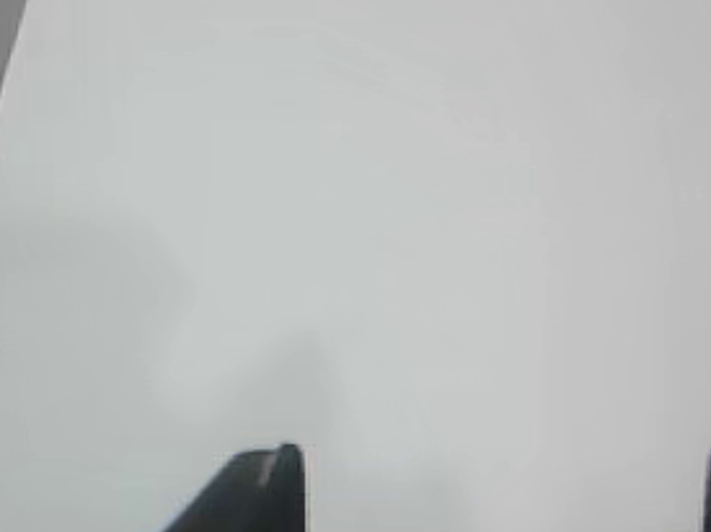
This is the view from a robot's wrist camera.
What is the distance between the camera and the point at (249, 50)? 380 mm
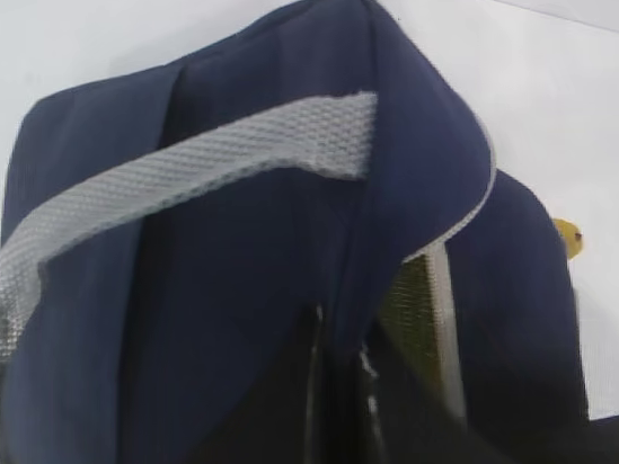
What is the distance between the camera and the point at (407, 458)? 68 mm
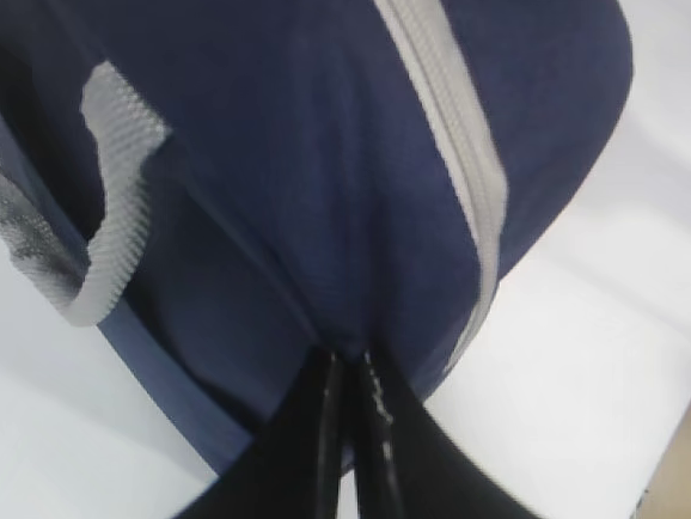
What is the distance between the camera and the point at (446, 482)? 74 mm
